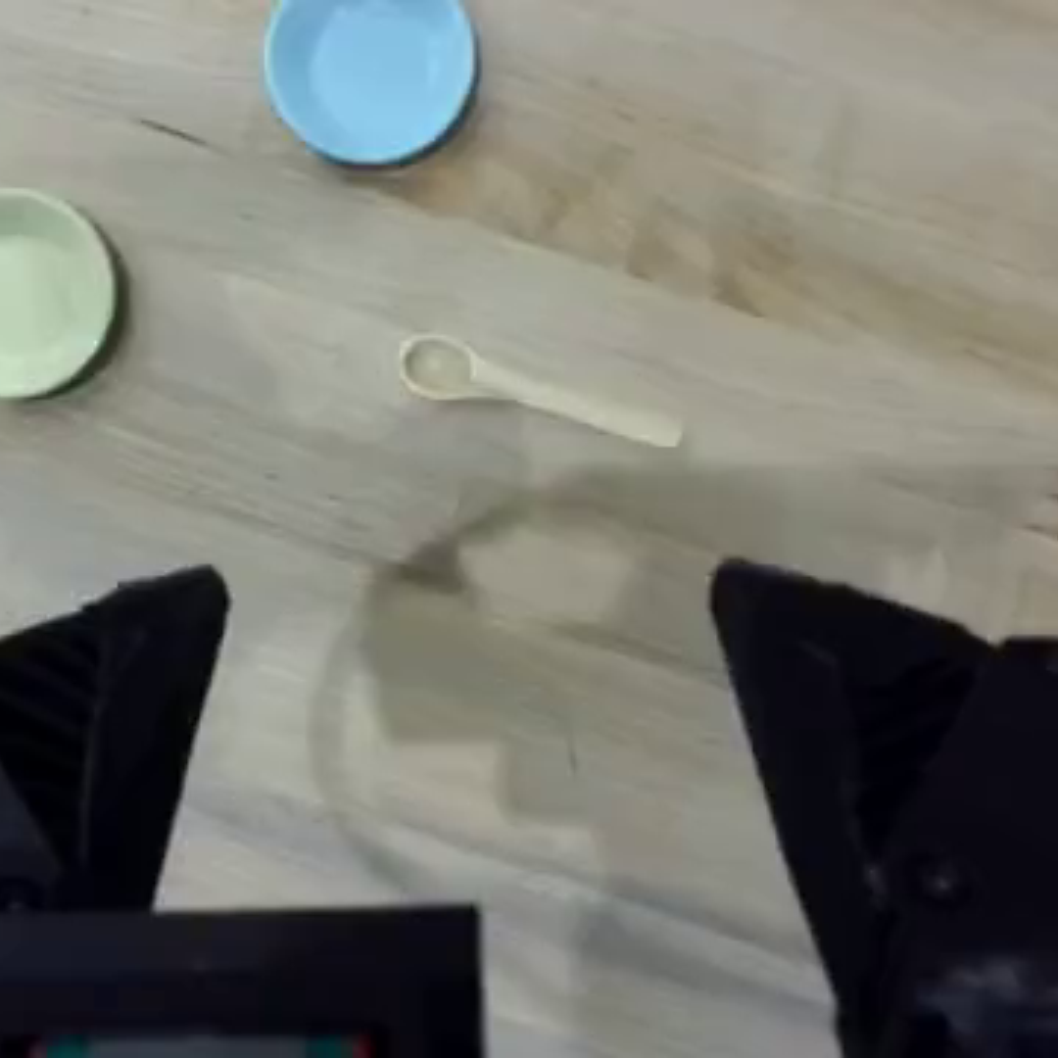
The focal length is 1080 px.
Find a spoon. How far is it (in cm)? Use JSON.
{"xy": [451, 371], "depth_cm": 40.9}
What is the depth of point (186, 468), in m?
0.41
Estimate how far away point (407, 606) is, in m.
0.41
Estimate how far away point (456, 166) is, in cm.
41.1
